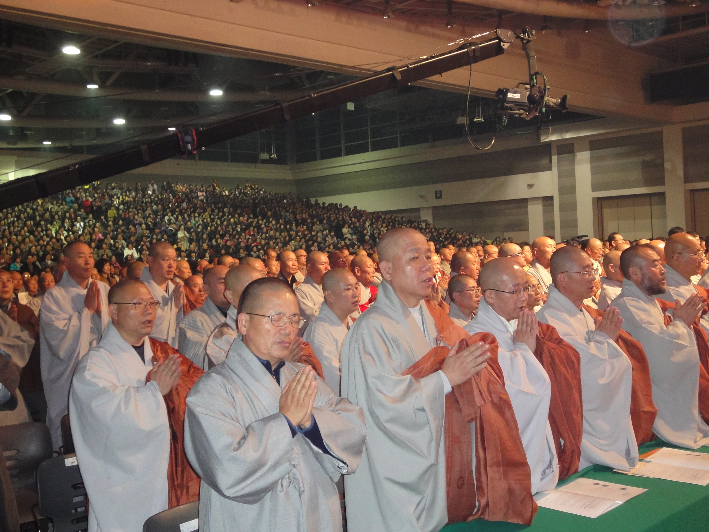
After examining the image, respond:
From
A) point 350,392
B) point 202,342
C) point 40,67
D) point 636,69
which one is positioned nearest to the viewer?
point 350,392

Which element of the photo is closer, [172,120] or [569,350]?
[569,350]

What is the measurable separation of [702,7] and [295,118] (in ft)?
32.7

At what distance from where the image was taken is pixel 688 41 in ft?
49.9

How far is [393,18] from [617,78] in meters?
7.33

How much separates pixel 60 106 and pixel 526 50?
6412 millimetres

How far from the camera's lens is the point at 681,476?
3455mm

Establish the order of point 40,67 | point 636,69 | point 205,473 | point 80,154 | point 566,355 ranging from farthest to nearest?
1. point 636,69
2. point 40,67
3. point 80,154
4. point 566,355
5. point 205,473

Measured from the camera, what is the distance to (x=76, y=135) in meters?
7.72

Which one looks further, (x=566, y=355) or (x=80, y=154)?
(x=80, y=154)

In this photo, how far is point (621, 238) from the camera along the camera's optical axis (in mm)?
10315

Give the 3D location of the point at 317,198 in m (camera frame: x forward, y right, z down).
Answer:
(26.25, -1.46, -2.65)

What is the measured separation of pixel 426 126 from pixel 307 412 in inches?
824

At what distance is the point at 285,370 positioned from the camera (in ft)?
8.63

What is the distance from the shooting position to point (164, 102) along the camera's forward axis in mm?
9611

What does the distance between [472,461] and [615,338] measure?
4.48 ft

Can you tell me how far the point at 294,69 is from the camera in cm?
1039

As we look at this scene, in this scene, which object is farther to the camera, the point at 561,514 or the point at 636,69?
the point at 636,69

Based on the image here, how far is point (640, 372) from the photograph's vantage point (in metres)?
4.09

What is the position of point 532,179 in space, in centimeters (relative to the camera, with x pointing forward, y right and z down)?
(1997, 534, -260)

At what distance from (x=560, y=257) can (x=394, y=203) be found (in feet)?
65.1

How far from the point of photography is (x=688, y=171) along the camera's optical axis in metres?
17.0

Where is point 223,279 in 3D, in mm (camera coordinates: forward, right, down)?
(5283, -1033, 109)
